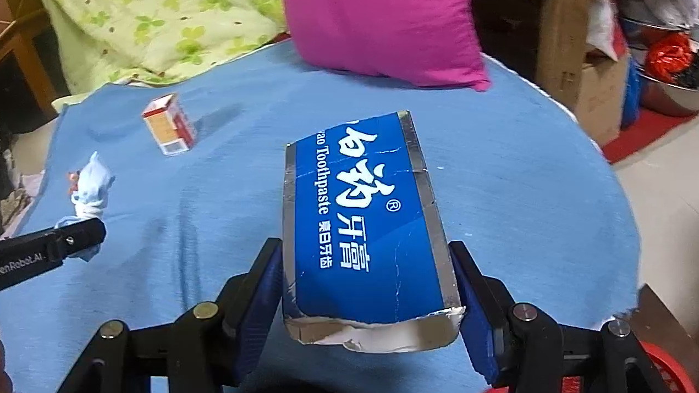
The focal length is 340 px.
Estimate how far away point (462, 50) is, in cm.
39.7
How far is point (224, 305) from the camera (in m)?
0.075
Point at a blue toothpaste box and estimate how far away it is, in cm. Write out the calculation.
Location: (365, 255)
Edge pixels: (283, 262), (440, 223)
Size in pixels = √((440 - 283)² + (262 - 223)²) = 162 px
Actual size ≈ 5.2 cm
Distance from the camera = focal length · actual size / size in pixels = 340 · 5.2 / 162 = 10.9 cm
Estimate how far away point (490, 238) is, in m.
0.262
